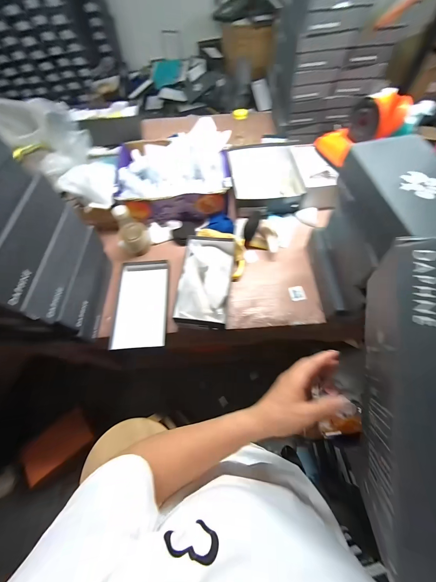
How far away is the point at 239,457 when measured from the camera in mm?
395

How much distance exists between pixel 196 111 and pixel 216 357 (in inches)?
89.77

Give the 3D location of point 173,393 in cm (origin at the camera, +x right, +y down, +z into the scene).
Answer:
(-17.4, 40.3, 88.9)

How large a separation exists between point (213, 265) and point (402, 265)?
0.523 metres

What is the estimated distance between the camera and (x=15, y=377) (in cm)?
99.3

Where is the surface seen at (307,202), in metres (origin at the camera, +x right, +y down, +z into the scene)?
(0.337, -0.332, 0.858)

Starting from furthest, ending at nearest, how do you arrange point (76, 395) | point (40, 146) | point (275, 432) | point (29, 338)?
point (76, 395)
point (29, 338)
point (40, 146)
point (275, 432)

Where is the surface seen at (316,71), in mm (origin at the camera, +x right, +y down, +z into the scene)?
(365, -809, 849)

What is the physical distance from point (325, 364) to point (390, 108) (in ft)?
2.581

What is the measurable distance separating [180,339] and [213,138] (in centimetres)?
77.4

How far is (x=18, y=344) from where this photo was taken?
36.72 inches

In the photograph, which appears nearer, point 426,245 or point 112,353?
point 426,245

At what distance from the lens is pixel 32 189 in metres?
0.483

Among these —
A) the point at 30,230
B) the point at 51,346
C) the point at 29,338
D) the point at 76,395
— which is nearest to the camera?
the point at 30,230

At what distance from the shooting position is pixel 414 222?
1.317 ft

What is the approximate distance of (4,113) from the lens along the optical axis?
0.715 meters

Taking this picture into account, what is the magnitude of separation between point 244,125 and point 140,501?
1.219 m

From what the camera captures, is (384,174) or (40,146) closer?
(384,174)

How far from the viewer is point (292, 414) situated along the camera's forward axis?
0.312 m

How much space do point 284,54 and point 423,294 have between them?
1.157 metres

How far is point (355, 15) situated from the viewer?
703mm

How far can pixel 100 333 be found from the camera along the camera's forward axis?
28.39 inches

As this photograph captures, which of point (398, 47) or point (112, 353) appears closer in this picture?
point (398, 47)
